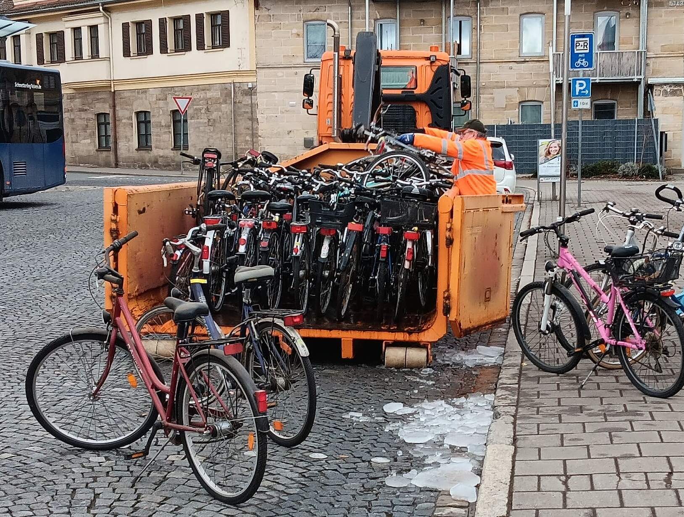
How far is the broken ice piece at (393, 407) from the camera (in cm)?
623.0
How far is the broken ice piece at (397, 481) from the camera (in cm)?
488.7
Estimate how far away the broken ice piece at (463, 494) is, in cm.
468.0
